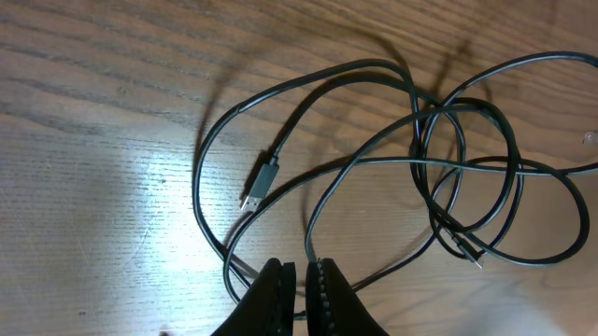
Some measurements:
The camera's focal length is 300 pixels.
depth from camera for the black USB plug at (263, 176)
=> About 21.1 centimeters from the camera.
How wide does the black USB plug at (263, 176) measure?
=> About 1.6 centimeters.
